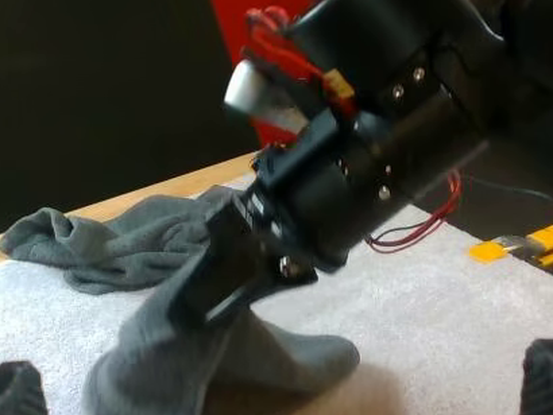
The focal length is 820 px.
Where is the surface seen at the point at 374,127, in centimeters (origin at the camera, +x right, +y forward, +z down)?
(4.4, 37.3, -3.6)

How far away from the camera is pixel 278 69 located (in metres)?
0.39

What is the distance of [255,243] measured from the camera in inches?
14.98

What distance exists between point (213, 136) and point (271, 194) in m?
1.24

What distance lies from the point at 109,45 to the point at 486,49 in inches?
42.13

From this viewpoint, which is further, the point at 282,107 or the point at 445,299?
the point at 445,299

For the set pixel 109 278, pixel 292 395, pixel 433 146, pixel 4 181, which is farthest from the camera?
pixel 4 181

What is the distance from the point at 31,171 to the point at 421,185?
1.06 m

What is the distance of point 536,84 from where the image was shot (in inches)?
14.28

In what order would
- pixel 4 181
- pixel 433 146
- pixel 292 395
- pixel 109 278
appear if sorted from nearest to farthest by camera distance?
pixel 433 146, pixel 292 395, pixel 109 278, pixel 4 181

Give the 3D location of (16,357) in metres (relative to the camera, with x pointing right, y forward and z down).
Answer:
(-0.215, 0.676, 0.124)

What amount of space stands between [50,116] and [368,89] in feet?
3.40

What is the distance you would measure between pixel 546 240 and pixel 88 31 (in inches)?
31.07

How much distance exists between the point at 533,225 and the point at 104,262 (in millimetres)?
773

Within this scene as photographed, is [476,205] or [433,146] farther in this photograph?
[476,205]

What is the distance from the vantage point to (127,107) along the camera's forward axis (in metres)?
1.43

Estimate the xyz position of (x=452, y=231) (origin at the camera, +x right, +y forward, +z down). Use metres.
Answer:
(0.189, 0.889, 0.025)

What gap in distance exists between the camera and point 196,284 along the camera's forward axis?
40.4 cm

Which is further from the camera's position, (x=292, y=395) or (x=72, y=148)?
(x=72, y=148)

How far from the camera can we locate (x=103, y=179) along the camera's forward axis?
1.45m

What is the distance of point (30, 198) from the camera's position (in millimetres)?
1347

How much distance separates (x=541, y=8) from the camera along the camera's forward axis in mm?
339

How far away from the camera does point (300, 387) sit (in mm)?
631
